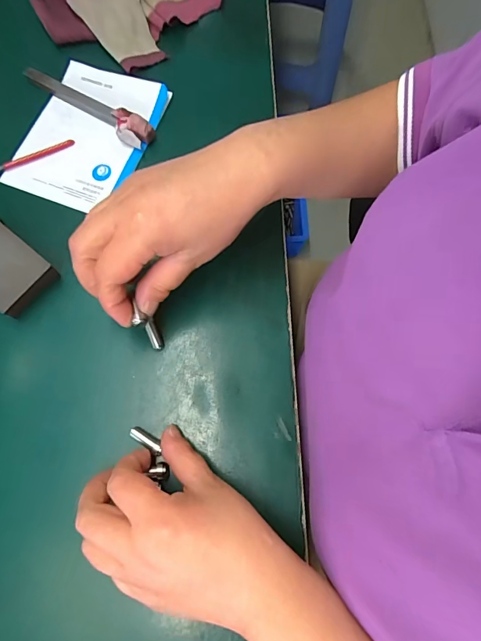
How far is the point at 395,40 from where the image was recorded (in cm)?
142.8

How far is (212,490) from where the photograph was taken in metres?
0.238

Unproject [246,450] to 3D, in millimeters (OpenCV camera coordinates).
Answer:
(3, 93, 281)

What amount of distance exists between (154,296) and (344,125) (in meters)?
0.175

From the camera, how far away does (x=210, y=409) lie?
0.288m

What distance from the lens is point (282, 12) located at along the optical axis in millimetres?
1367

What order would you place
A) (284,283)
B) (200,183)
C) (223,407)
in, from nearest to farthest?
(200,183)
(223,407)
(284,283)

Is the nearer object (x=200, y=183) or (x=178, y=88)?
(x=200, y=183)

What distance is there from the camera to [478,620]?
160 millimetres

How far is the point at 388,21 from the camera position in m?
1.330

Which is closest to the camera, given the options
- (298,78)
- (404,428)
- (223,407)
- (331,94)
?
(404,428)

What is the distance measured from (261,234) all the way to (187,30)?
0.232m

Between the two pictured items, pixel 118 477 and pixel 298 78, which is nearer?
pixel 118 477

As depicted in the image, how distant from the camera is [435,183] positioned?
8.38 inches

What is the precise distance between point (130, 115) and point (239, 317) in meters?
0.202

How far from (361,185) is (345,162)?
47mm

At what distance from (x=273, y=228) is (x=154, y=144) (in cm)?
13.6

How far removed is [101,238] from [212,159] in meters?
0.081

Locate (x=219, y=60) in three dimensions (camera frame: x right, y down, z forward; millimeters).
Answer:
(-22, -252, 385)

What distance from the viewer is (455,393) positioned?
19.1 cm

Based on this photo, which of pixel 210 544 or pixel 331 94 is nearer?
pixel 210 544

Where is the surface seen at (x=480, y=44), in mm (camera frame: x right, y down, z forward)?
(143, -165, 245)

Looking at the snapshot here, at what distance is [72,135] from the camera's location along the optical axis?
356 mm
